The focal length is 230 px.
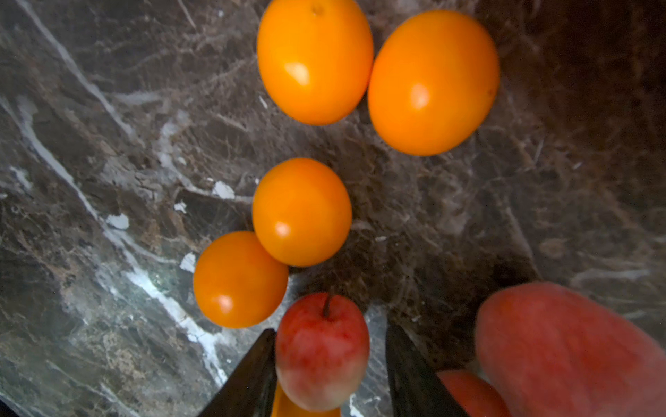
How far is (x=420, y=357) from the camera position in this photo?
76 mm

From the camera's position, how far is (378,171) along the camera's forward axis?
89 millimetres

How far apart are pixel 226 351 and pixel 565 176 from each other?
16.1 centimetres

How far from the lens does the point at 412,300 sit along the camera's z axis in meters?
0.098

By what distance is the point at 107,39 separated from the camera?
0.306 ft

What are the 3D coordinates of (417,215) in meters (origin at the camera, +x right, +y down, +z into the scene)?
(0.033, 0.003, 0.091)

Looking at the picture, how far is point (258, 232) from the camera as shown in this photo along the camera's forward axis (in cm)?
7.2

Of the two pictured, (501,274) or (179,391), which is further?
(179,391)

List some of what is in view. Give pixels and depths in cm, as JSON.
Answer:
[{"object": "small red stemmed fruit", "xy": [321, 361], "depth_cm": 7.6}]

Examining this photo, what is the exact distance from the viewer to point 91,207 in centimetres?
11.3

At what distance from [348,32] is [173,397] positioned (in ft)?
0.611

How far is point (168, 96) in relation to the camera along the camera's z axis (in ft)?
0.310

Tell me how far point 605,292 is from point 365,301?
89mm

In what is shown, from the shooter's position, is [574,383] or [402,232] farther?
[402,232]

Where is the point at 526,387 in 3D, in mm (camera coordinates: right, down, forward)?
(53, 45, 63)

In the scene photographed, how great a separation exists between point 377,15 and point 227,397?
0.116 metres

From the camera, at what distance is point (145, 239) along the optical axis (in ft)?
0.367

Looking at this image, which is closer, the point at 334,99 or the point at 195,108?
the point at 334,99
